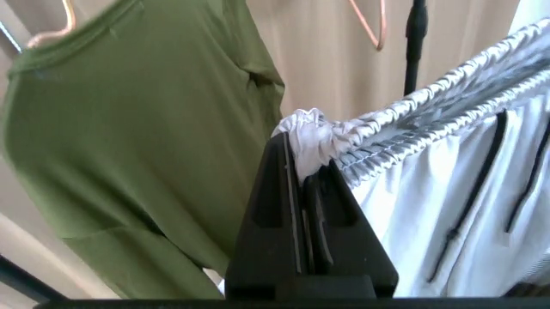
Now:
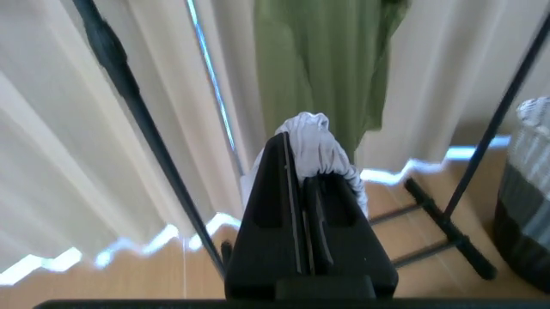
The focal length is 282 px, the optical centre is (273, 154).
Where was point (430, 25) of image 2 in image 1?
[325, 85]
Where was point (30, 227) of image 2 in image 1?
out of view
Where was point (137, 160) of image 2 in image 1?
[55, 271]
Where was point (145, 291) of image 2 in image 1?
out of view
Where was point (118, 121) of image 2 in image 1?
[20, 242]
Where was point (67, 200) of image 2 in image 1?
out of view
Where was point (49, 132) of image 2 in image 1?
out of view
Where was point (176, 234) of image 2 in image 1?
out of view
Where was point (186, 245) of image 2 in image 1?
out of view
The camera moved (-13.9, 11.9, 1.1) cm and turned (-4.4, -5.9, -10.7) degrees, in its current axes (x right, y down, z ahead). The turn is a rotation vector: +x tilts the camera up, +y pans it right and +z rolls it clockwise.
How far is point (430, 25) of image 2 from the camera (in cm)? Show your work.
In image 1: (325, 85)
Lens distortion: small
Without the rotation = (325, 85) rotated by (4.4, 5.9, 10.7) degrees = (372, 74)
Parallax in x = 372 - 430 = -58 px
Pixels from centre = 372 - 273 = 99 px
Depth = (focal length * move right - pixels from centre * move ahead) / parallax = (282 * (-13.9) - 99 * 1.1) / (-58) = (-3919.8 - 108.9) / (-58) = -4028.7 / (-58) = 69.5 cm
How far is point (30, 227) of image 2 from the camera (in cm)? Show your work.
In image 1: out of view, so can't triangulate
Depth by eye: about 77.8 cm
